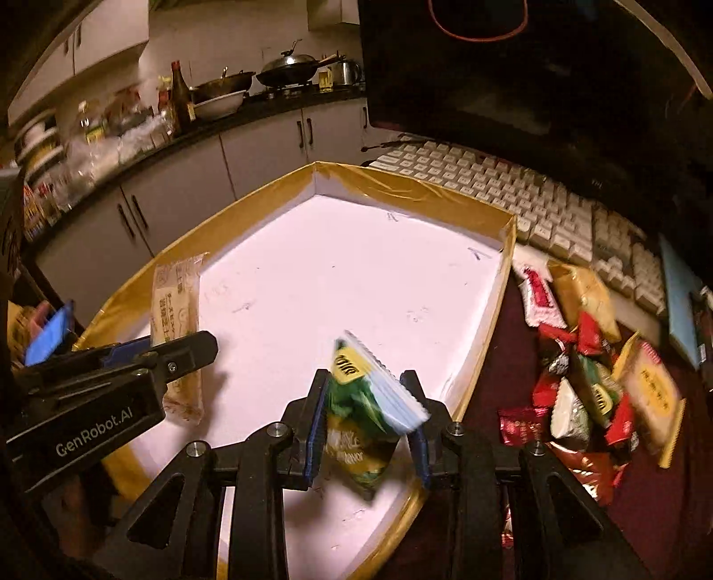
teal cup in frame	nope
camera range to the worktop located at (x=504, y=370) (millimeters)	152
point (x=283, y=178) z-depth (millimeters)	249
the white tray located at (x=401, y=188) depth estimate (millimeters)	250
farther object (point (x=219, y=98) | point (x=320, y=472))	point (x=219, y=98)
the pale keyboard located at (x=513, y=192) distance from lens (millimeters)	253
